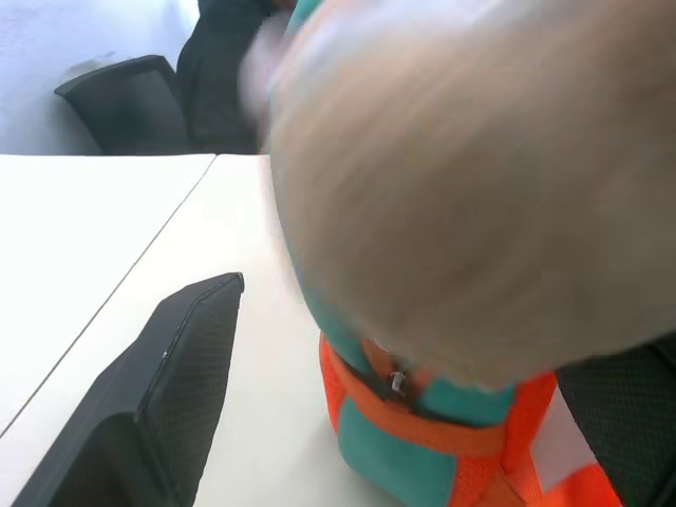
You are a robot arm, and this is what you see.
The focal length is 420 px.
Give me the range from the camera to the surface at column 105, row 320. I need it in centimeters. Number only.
34.5
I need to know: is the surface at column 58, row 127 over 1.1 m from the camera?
Nope.
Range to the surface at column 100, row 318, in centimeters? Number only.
34.7
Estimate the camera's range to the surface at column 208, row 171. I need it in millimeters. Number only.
547
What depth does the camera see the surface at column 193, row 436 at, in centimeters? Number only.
6.9
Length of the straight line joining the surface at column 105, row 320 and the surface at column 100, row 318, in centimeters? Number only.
0.6
